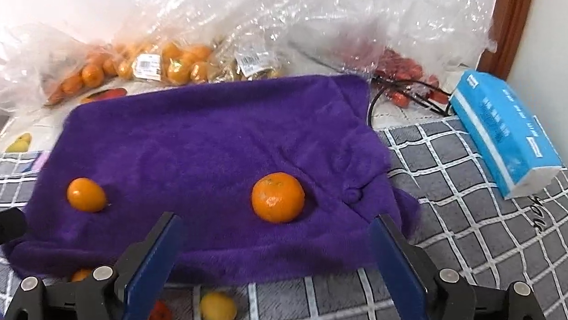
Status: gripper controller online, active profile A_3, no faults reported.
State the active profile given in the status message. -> A_3
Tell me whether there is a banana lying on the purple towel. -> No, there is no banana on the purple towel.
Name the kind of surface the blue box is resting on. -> A grey and white checked cloth
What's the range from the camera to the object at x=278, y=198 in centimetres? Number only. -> 20.9
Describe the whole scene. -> A purple towel is spread over a grey checked cloth, with a round orange fruit and a smaller oval one lying on it. Clear plastic bags of orange and red produce sit behind the towel, and a blue and white box is on the right. Dark gripper fingers reach in from the bottom of the view.
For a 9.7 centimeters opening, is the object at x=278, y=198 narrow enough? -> Yep.
